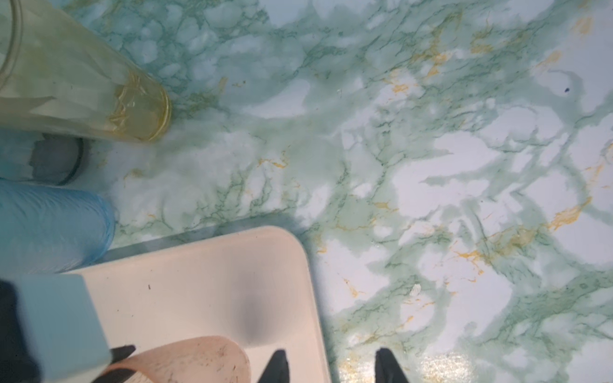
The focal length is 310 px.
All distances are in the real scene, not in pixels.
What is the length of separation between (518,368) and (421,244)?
11.3 centimetres

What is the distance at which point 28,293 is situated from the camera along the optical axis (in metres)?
0.09

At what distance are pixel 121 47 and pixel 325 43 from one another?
0.21m

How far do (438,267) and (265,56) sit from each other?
0.753ft

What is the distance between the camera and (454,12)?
25.3 cm

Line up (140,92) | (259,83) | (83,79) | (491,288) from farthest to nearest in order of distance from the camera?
(259,83) → (140,92) → (491,288) → (83,79)

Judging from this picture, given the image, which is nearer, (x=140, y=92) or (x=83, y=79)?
(x=83, y=79)

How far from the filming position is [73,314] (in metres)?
0.10

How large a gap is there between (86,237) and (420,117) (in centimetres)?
30.5

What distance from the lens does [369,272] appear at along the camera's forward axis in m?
0.26

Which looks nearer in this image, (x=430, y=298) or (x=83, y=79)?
(x=83, y=79)

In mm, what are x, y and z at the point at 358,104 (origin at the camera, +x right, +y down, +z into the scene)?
(47, -71, 268)

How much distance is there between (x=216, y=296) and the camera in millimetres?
287

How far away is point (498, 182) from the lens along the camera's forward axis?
0.24 meters

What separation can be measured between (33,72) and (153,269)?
17.6 cm

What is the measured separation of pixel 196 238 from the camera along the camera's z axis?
0.30 metres

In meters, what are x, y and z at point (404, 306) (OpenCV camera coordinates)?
(0.082, 0.088, 0.252)

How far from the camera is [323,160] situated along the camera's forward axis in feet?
0.90

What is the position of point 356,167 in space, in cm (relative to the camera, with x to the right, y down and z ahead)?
(4.5, -2.0, 26.6)

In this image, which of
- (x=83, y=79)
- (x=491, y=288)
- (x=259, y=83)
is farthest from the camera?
(x=259, y=83)

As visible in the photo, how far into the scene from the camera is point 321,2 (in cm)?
27.9

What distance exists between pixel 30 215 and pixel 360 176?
9.81 inches
